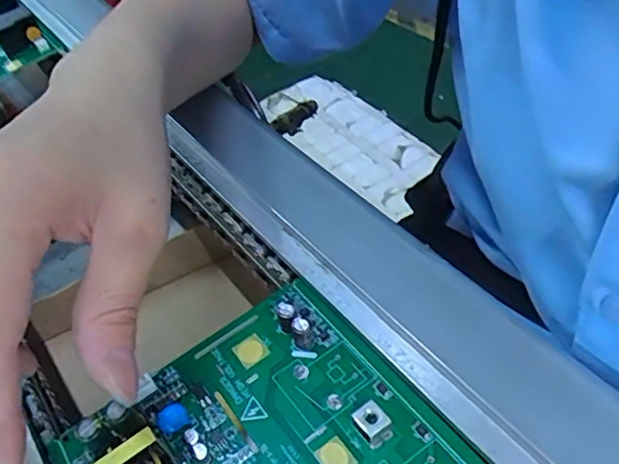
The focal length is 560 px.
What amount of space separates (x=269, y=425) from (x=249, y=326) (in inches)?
1.77

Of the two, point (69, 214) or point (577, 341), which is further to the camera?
point (577, 341)

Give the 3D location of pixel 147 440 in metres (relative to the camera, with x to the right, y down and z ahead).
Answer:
(-0.055, 0.070, 0.183)

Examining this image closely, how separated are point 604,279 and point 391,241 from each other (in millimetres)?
77

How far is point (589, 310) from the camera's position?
8.53 inches

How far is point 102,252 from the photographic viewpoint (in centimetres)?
16.8

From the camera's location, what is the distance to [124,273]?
0.169m

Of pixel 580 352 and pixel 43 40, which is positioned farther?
pixel 43 40

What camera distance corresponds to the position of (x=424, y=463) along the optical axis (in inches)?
7.64

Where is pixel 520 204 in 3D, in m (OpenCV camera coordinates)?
(0.090, -0.011, 0.256)

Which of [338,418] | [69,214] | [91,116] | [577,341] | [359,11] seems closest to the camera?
[69,214]

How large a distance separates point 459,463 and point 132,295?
12.2 centimetres

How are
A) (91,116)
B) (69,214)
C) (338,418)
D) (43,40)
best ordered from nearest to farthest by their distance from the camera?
(69,214), (91,116), (338,418), (43,40)

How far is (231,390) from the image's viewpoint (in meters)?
0.216

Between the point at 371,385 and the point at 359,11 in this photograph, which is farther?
the point at 359,11

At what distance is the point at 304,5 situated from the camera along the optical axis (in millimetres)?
316

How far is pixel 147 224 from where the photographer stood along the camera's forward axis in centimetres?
17.2

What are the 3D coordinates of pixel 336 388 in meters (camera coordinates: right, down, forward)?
(0.010, 0.059, 0.214)

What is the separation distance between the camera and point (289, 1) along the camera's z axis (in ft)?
1.042

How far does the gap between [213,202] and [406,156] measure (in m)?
0.736

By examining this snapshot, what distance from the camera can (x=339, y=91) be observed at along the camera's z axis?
3.773ft

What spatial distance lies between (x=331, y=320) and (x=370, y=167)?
2.481ft
